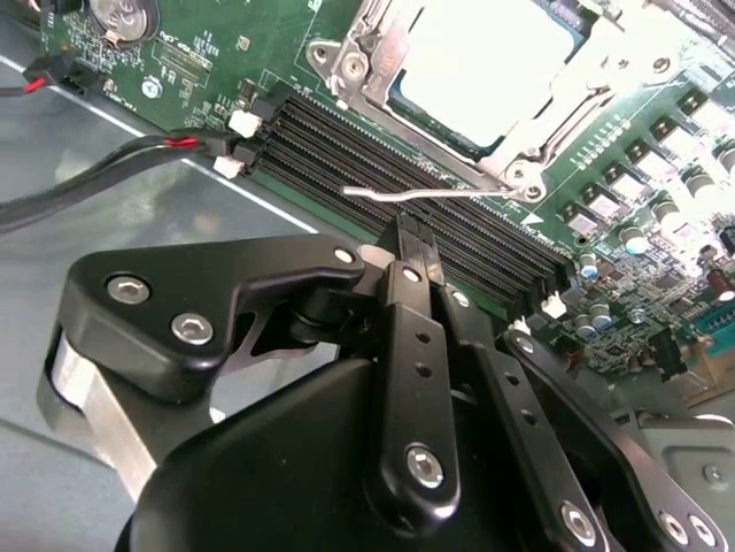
If I'm looking through this camera, how far away is the point at x=46, y=331?
Options: 122 millimetres | 65 millimetres | 432 millimetres | 229 millimetres
122 millimetres

Depth estimate for the point at x=585, y=355, please.
Options: 116 millimetres | 233 millimetres
233 millimetres

Work out how far the point at x=285, y=45 is from the camera's viewpoint.
Options: 73 millimetres | 156 millimetres
156 millimetres

Tell me how much more distant the point at x=694, y=98 is than the point at x=383, y=484.
Options: 46 millimetres | 147 millimetres | 83 millimetres
83 millimetres

Of the point at x=527, y=323 and the point at x=436, y=436, which sits deeper in the scene?
Options: the point at x=436, y=436 | the point at x=527, y=323
the point at x=527, y=323

need distance the point at x=46, y=331 to the point at x=436, y=436
Options: 111 millimetres | 189 millimetres | 322 millimetres
111 millimetres

